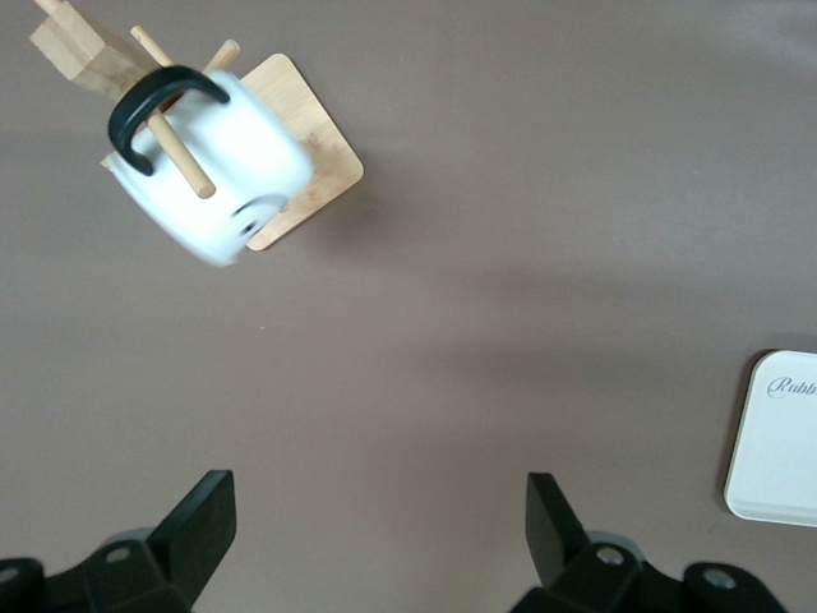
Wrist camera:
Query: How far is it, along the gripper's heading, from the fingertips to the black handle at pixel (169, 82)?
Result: Still 3.9 in.
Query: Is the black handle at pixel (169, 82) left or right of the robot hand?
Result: Should be left.
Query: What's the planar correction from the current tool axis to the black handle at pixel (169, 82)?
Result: Move 4.5 in left and 6.7 in up.
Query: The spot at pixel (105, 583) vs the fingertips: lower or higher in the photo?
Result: In the photo, the spot at pixel (105, 583) appears lower than the fingertips.
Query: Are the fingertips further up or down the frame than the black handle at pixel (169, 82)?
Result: The fingertips are further down in the frame.
